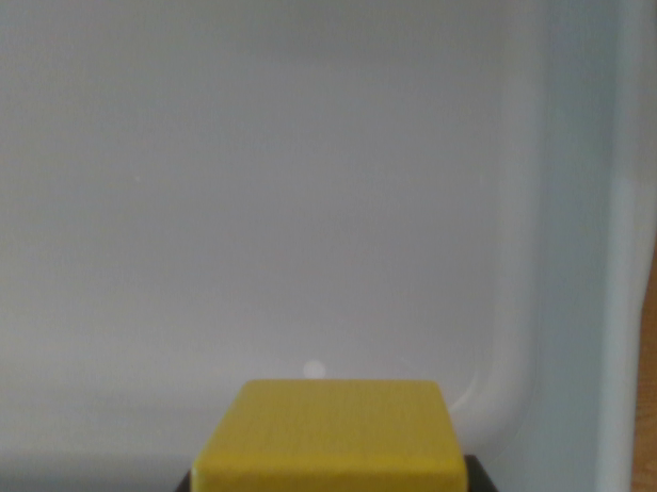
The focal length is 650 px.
Input: Along the viewing direction, how far away is pixel <178, 216>?
A: 742 mm B: 1247 mm C: 263 mm D: 442 mm
Output: D
Input: Distance, pixel <354, 35> to pixel <527, 215>?
A: 313 mm B: 159 mm C: 618 mm D: 81 mm
Output: B
Input: From the camera, how far is pixel <354, 35>?
A: 860 mm B: 415 mm
Output: B
Input: Camera-to-pixel <586, 119> range?
A: 406 mm B: 285 mm
Output: A
Input: In this picture, how far from the camera is pixel <527, 215>?
A: 867 mm B: 418 mm
Output: B
